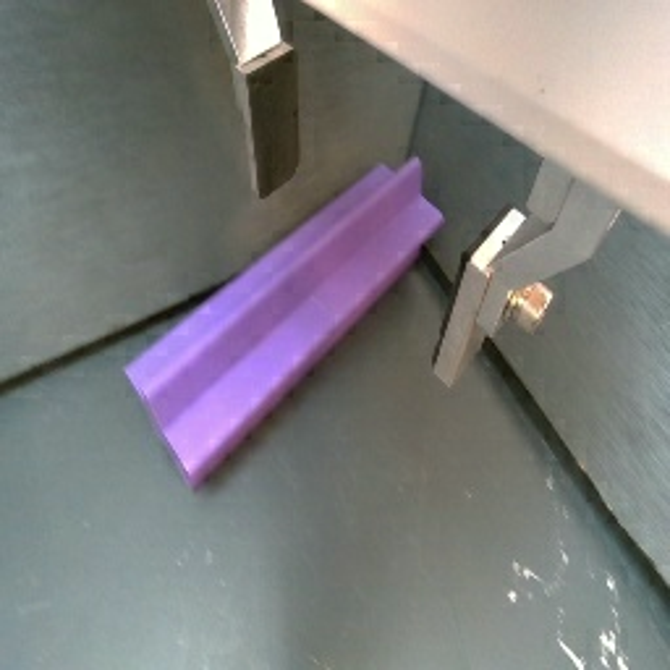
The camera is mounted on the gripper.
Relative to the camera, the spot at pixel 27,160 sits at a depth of 16.1 centimeters.
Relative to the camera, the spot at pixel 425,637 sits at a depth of 14.4 centimeters.
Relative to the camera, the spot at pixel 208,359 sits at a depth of 14.8 centimeters.
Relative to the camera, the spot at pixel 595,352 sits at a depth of 17.1 centimeters.
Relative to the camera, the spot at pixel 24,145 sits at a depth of 16.0 centimeters.
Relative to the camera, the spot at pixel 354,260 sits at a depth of 18.8 centimeters.
